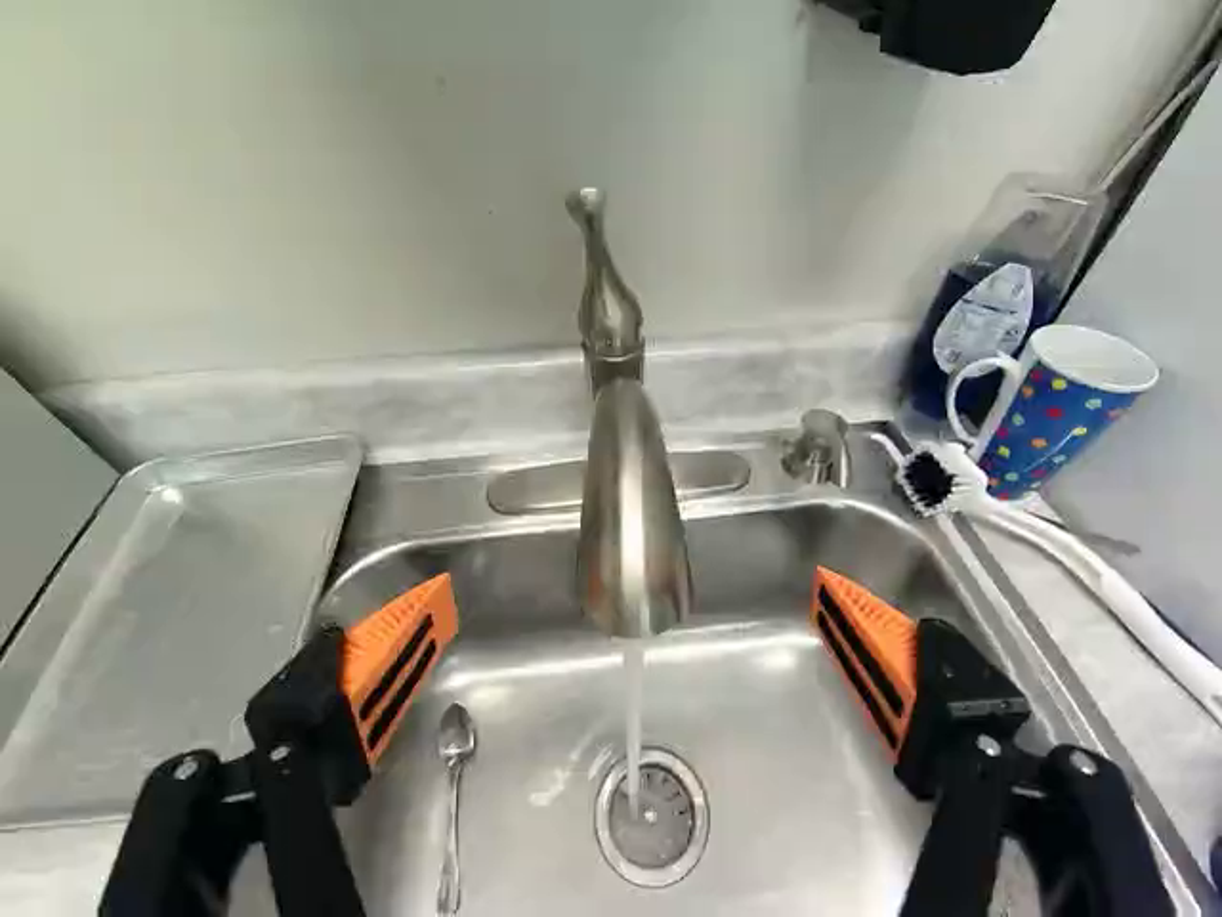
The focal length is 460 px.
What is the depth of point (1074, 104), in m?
0.345
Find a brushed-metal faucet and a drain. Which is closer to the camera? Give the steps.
Brushed-metal faucet: at (634, 574), depth ≈ 18.2 cm
Drain: at (652, 849), depth ≈ 43.9 cm
Compare the depths: 18.2 < 43.9
Closer: brushed-metal faucet
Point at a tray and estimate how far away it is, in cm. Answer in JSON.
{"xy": [184, 597], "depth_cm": 37.6}
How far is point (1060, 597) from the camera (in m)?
0.373
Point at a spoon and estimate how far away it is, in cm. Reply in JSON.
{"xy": [455, 730], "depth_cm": 48.5}
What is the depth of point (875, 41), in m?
0.310
